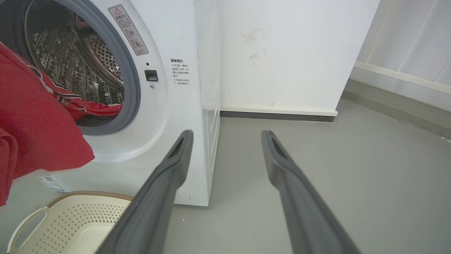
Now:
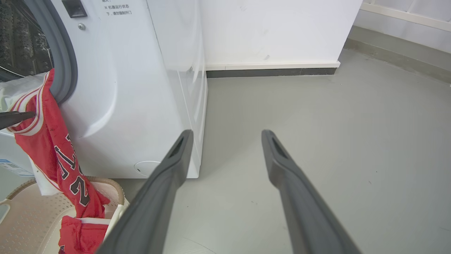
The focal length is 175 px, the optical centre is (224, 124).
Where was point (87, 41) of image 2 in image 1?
[152, 94]
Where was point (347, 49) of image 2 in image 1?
[345, 100]
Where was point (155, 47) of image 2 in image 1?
[199, 103]
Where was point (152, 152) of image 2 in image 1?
hidden
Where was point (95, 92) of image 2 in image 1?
[145, 127]
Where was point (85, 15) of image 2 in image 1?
[156, 80]
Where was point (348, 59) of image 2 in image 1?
[346, 109]
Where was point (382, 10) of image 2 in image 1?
[375, 69]
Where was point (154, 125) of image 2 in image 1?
hidden
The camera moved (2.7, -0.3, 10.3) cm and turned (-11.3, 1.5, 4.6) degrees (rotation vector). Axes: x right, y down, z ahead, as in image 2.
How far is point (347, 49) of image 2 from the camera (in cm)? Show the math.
Match in image 1: (345, 100)
Lens distortion: small
With the camera's turn undone = (345, 100) rotated by (11.3, -1.5, -4.6) degrees = (341, 54)
Shift in x = 341 - 347 = -6 px, too small to triangulate
Depth by eye ≈ 110.0 cm
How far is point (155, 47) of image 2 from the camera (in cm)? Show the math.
Match in image 1: (199, 103)
Lens distortion: small
With the camera's turn undone = (199, 103) rotated by (11.3, -1.5, -4.6) degrees = (190, 69)
Shift in x = 190 - 155 = 35 px
Pixels from centre = 190 - 224 = -34 px
Depth = (focal length * move right - pixels from centre * move ahead) / shift = (175 * 2.7 - (-34) * 10.3) / 35 = (472.5 - (-350.2)) / 35 = 822.7 / 35 = 23.5 cm
